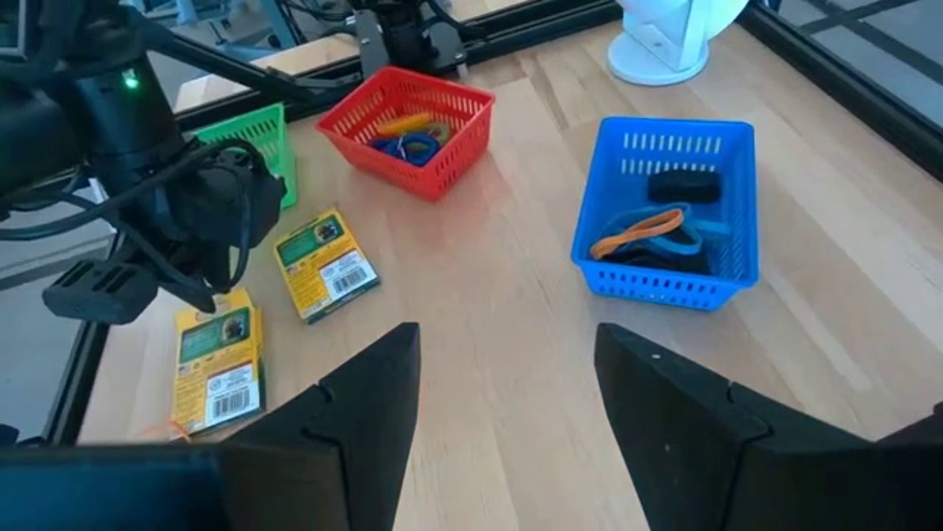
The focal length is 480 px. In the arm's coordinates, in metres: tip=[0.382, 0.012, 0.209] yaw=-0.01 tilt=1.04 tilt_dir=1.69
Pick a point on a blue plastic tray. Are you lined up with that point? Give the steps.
Blue plastic tray: pixel (646, 146)
Where the gripper would land, going straight down: (568, 521)
Offset right in the image ≈ 0.100 m
Offset up in the image ≈ 0.272 m
Image right, in the arm's axes = (cos(yaw), sin(yaw)) = (cos(-0.01), sin(-0.01)) = (1.000, -0.010)
Image up, in the arm's axes = (-sin(yaw), cos(yaw)) = (0.010, 1.000)
Move = offset right × image right + offset up × image up = 0.100 × (1.000, -0.010) + 0.272 × (0.010, 1.000) = (0.103, 0.271) m
New position = tip + move = (0.382, 0.012) + (0.103, 0.271) = (0.485, 0.283) m
Length of the move = √(0.103² + 0.271²) = 0.290 m
Lined up (within 0.02 m)? 0.290 ≥ 0.02, so no
